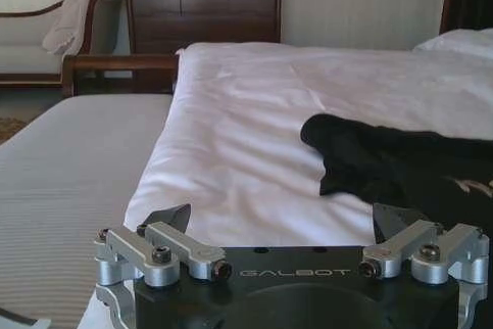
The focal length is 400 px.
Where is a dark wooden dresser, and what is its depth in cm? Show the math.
Pixel: (171, 16)
Endpoints: (128, 18), (280, 18)
Size in the image = 280 - 128 = 152 px
True size ≈ 113.5 cm
Distance from the camera = focal length * true size / size in the image = 400 * 113.5 / 152 = 298.7 cm
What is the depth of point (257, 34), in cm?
310.6
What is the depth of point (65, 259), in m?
0.615
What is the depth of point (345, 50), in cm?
151.6
